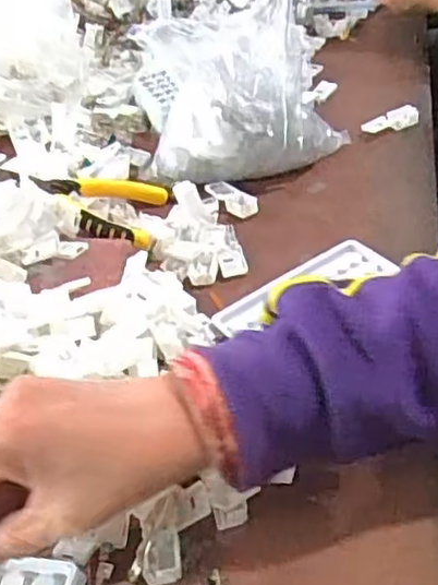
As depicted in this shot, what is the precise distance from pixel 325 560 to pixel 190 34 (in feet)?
1.461

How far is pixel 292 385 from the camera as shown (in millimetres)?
308

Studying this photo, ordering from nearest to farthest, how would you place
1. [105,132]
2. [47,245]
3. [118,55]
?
[47,245], [105,132], [118,55]

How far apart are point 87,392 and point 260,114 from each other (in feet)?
1.179

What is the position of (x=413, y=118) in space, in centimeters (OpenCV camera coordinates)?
(18.4, -16.4, 66.2)

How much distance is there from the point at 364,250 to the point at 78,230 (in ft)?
0.716

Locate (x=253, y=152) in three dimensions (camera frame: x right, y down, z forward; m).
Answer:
(0.029, -0.118, 0.595)

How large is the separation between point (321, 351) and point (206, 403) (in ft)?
0.186

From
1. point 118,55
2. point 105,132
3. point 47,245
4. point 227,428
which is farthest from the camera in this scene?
point 118,55

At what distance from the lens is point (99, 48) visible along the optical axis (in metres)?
0.831

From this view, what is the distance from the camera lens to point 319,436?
315 millimetres

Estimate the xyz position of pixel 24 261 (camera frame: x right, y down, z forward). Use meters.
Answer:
(-0.131, -0.021, 0.489)

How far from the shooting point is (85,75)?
31.31 inches

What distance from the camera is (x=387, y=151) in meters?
0.637

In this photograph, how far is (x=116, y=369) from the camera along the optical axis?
0.401m

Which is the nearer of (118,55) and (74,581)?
(74,581)

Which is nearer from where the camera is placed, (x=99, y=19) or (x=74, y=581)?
(x=74, y=581)

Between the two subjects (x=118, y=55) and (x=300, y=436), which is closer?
(x=300, y=436)

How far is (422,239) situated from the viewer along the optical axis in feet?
1.778

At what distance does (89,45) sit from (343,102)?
313 mm

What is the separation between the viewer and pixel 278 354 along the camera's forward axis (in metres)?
0.318

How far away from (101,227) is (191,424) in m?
0.281

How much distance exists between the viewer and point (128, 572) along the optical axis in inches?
14.22
